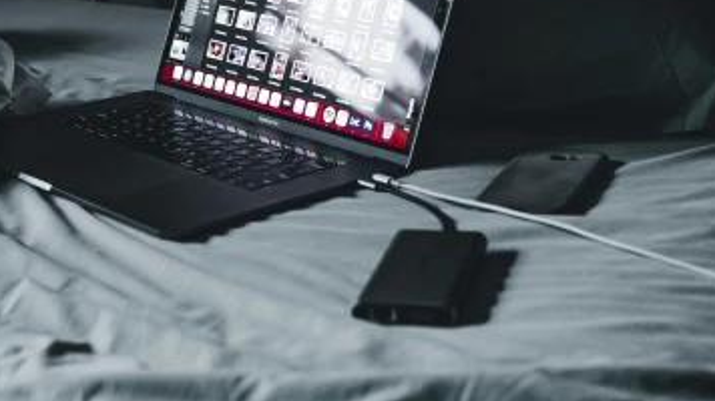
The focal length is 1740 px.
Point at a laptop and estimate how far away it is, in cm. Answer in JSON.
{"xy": [268, 55], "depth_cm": 164.8}
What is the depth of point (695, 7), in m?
1.569
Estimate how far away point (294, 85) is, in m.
1.617
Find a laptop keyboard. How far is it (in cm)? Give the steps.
Location: (205, 145)
Edge pixels: (69, 119), (334, 167)
Size in the image = sqrt((334 - 69)^2 + (167 - 119)^2) = 269 px
Physical size ≈ 24.4 cm
Depth = focal length * physical size / size in the image = 1740 * 24.4 / 269 = 157.8 cm
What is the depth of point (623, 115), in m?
1.608
